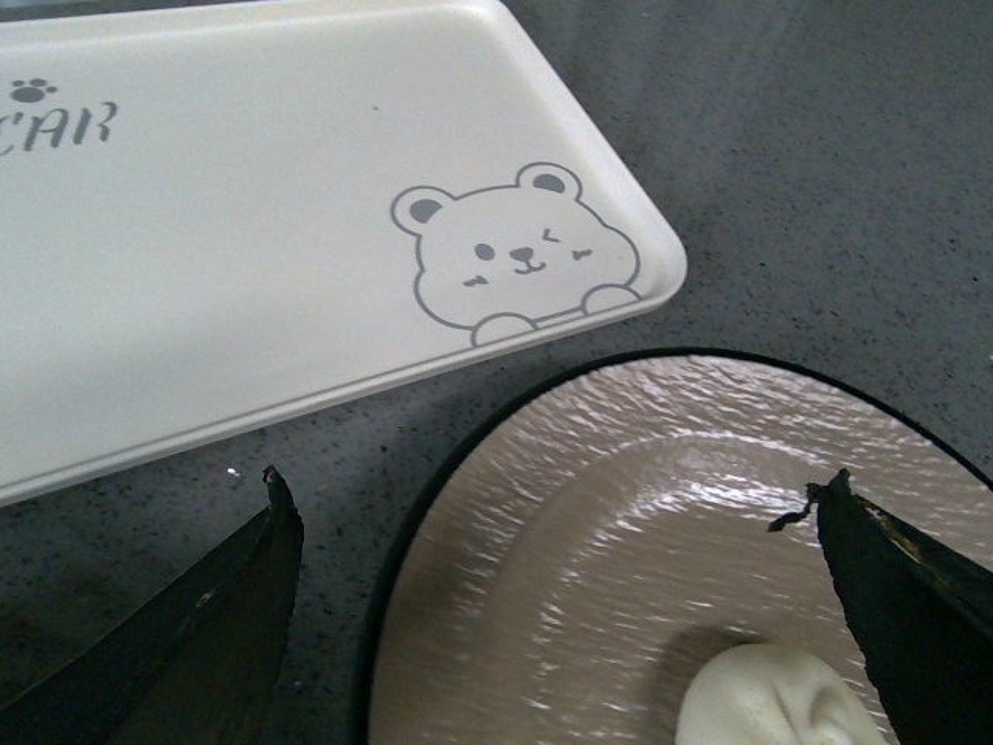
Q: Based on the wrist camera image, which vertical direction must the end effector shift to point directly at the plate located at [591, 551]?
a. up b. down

b

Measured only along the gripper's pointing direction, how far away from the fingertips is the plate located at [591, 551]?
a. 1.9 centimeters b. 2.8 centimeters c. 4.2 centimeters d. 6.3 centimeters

d

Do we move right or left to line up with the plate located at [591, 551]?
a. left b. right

b

